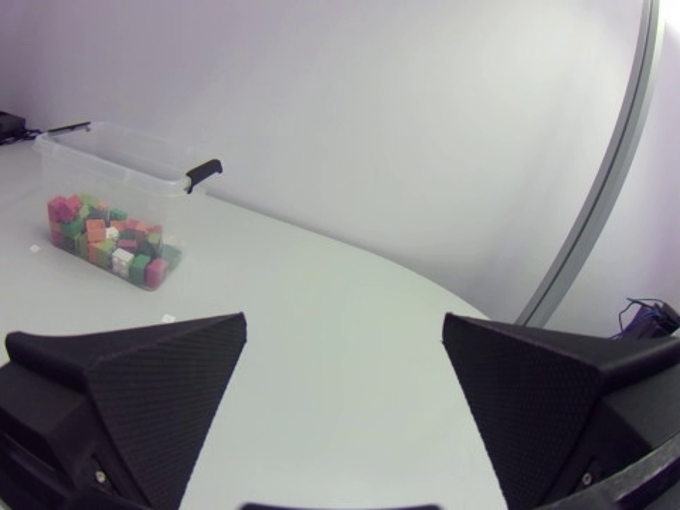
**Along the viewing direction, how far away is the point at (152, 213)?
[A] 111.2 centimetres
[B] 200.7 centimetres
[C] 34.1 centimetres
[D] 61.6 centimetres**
[C] 34.1 centimetres

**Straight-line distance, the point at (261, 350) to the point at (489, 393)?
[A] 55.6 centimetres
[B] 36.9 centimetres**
[B] 36.9 centimetres

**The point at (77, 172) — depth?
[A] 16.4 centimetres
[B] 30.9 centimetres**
[B] 30.9 centimetres

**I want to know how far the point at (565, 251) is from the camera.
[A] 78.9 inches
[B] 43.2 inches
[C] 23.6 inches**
[C] 23.6 inches

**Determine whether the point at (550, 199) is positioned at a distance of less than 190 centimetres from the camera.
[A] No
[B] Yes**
[B] Yes

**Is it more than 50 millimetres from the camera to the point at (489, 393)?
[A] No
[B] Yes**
[B] Yes

